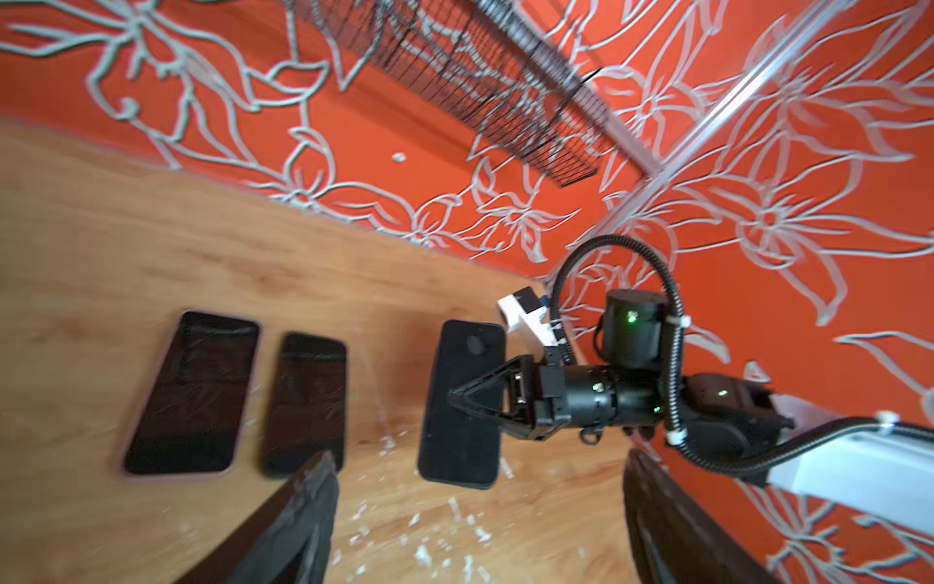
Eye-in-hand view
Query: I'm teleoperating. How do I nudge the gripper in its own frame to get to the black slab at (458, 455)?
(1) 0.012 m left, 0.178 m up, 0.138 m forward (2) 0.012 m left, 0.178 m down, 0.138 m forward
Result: 2
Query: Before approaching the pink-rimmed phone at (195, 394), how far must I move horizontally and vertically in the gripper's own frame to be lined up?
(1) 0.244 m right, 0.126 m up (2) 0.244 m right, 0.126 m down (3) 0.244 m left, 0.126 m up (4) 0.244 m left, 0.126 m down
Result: 4
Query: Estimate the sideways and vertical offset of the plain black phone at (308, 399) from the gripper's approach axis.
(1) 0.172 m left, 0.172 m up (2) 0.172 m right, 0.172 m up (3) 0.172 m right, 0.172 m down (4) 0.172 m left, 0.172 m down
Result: 4
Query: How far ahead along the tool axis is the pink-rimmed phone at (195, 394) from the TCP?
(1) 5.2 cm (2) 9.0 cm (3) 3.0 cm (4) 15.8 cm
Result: 4
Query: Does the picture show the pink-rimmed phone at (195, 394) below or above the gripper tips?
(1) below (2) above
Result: 2
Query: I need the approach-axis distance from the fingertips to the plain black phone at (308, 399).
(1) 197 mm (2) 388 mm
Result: 1
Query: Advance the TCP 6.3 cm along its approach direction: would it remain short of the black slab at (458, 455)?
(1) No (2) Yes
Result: 2
